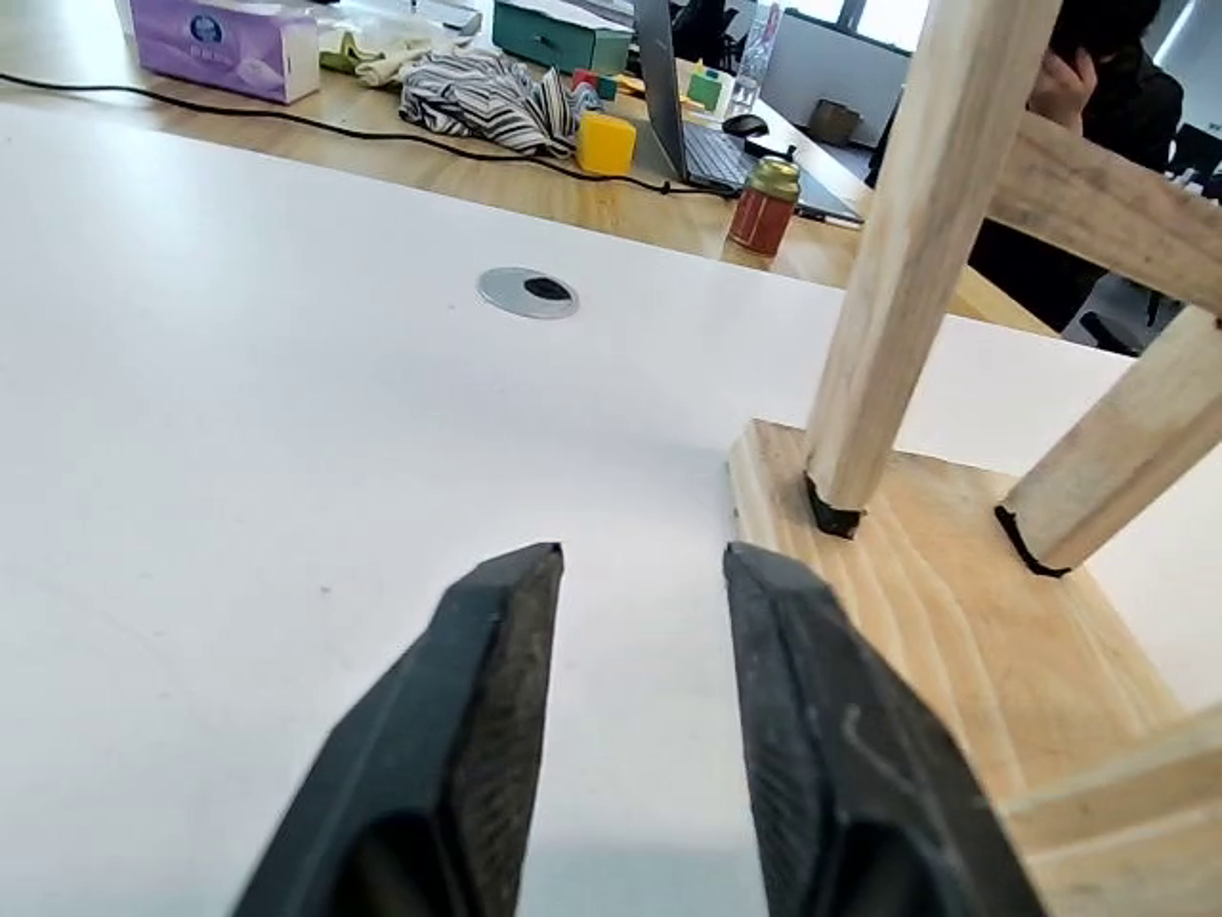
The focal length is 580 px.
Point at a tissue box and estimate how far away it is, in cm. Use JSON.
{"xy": [226, 44], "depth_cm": 50.7}
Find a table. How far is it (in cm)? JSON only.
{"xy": [640, 558], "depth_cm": 21.3}
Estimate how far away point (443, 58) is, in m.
0.62
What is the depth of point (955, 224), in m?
0.15
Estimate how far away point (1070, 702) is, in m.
0.19
